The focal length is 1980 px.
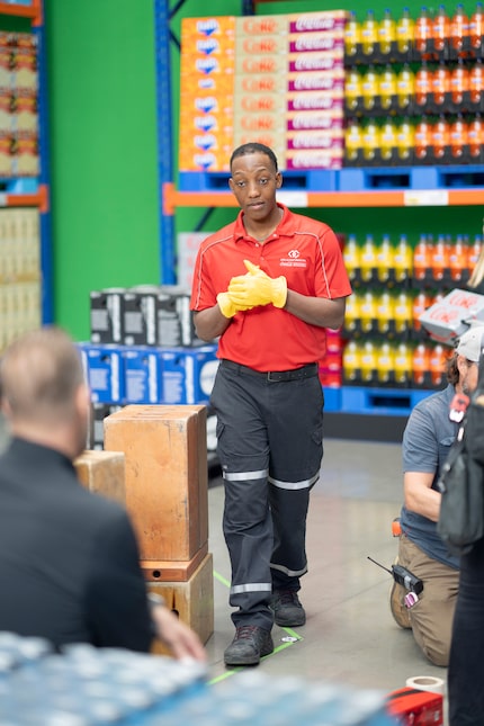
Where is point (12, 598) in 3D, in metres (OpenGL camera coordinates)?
(-0.46, -0.47, -3.99)

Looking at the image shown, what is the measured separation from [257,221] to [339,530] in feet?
10.4

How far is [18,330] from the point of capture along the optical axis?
1693cm

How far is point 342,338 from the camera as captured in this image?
573 inches

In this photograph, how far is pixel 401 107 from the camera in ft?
45.0

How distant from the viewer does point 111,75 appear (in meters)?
17.3

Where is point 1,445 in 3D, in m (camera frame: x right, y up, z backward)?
(-1.47, -0.50, -12.08)

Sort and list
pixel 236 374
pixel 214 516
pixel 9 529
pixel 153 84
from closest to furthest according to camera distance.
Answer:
pixel 9 529 → pixel 236 374 → pixel 214 516 → pixel 153 84

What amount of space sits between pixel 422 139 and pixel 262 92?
4.43 feet

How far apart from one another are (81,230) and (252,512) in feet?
33.2

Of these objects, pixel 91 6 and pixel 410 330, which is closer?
pixel 410 330

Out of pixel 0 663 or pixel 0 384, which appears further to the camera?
pixel 0 384

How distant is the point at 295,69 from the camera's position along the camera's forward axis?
14.2 m

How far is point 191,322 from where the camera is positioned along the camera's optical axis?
1283 cm

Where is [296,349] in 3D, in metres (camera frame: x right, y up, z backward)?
(0.22, 0.06, -8.07)

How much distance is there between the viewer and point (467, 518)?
559cm

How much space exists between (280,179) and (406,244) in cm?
612

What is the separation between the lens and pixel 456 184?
13.9 m

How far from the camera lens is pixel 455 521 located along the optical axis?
561 centimetres

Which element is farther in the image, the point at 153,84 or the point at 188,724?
the point at 153,84

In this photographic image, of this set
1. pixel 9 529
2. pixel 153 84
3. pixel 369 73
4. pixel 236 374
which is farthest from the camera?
pixel 153 84

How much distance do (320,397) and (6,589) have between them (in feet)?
14.3

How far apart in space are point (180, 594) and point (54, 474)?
12.3ft
